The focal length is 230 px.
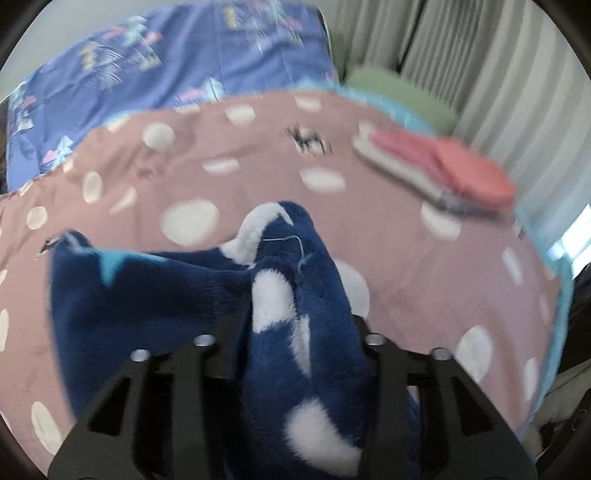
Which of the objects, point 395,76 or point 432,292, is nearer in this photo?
point 432,292

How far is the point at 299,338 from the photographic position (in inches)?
3.22

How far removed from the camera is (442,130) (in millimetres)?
651

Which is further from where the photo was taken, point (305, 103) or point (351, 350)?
point (305, 103)

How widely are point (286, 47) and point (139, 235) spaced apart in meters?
0.96

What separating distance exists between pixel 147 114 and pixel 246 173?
0.36 meters

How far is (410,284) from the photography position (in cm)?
21.7

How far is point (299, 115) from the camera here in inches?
20.53

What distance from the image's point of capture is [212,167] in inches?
14.97

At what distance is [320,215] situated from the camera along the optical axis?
10.66 inches

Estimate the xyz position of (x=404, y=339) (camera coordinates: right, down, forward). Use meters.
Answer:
(0.108, 0.096, 0.184)

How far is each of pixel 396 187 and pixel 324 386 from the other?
1.098 feet

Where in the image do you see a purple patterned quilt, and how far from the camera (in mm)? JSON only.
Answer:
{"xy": [185, 63], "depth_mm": 580}

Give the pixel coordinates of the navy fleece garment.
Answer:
(177, 307)

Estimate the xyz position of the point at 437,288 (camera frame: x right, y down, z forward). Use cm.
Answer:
(16.4, 5.4, 21.4)

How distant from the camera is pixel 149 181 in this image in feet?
1.11

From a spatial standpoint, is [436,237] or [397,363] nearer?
[397,363]

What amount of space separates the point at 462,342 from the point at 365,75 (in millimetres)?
1117

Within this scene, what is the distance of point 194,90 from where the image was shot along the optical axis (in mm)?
639

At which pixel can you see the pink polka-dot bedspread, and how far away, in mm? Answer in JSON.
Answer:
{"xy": [425, 259], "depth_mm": 235}
